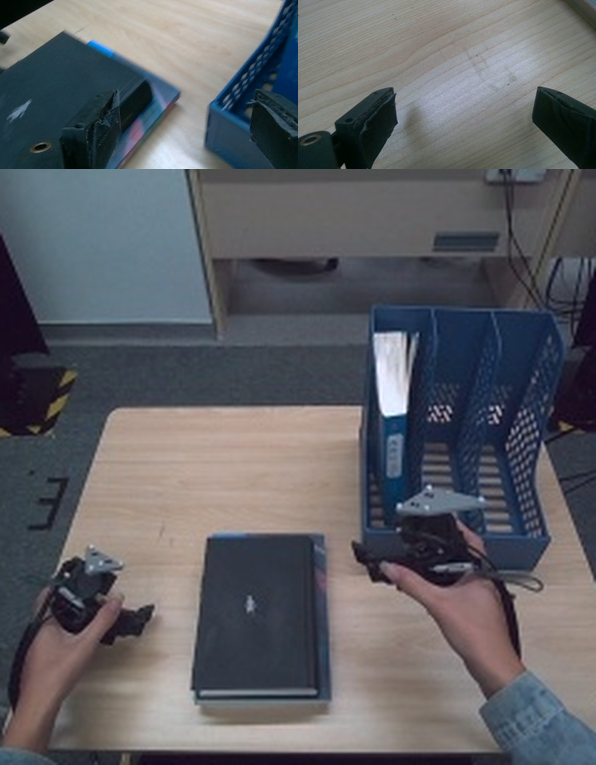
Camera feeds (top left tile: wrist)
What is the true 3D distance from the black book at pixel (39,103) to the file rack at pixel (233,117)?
About 18.5 cm.
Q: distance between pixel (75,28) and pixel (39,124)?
About 26.5 cm.
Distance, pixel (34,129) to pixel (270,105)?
About 19.7 cm.
